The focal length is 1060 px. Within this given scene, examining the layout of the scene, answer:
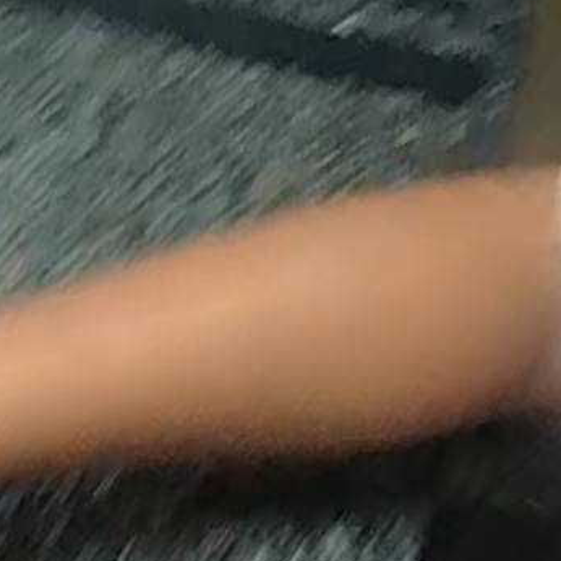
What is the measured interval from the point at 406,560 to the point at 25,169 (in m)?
0.20

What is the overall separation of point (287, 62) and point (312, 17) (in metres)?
0.03

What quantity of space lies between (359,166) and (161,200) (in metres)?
0.08

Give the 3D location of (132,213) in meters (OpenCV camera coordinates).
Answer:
(-0.056, -0.026, 0.404)

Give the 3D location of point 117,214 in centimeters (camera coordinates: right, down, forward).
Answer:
(-6.2, -2.5, 40.2)

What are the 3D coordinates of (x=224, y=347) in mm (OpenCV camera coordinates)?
(-16, 19, 297)

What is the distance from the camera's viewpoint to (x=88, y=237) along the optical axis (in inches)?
15.52

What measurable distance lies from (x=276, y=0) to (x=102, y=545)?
0.26 m

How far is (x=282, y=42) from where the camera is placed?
461mm

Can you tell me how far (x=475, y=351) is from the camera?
0.992ft

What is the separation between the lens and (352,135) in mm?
435

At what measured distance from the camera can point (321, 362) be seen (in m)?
0.30

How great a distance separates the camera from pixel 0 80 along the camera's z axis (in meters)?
0.43

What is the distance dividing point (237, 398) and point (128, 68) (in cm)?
19.1

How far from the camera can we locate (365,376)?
0.997ft

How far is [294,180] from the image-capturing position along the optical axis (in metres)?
0.42

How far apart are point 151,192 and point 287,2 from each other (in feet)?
0.39

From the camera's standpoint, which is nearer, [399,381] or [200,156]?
[399,381]

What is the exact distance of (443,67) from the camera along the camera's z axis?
0.47m

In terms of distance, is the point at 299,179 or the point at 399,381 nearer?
the point at 399,381
